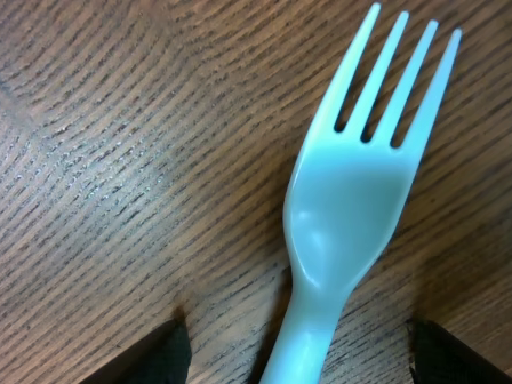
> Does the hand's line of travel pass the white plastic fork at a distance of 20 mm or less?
no
